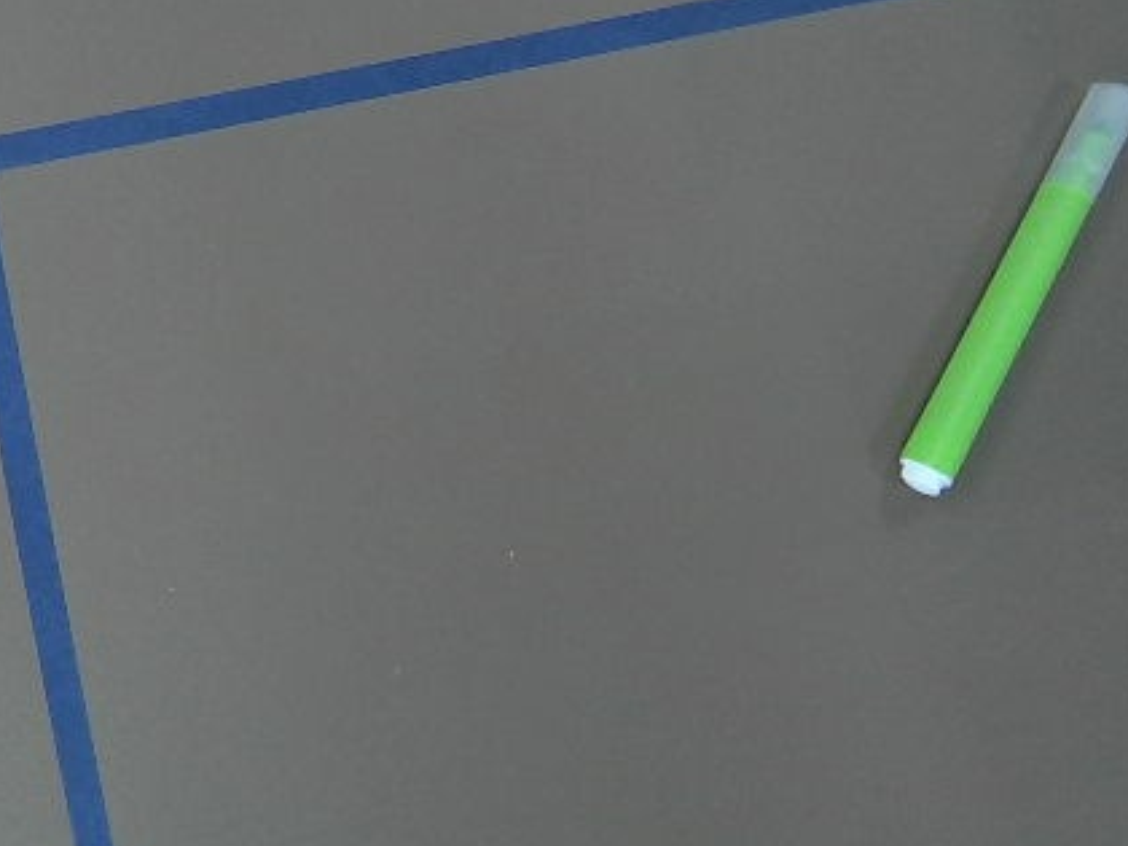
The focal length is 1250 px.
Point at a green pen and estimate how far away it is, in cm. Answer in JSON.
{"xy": [941, 439], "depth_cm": 35.8}
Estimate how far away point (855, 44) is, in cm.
37.8
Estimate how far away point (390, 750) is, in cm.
35.6
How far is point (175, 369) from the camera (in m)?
0.358
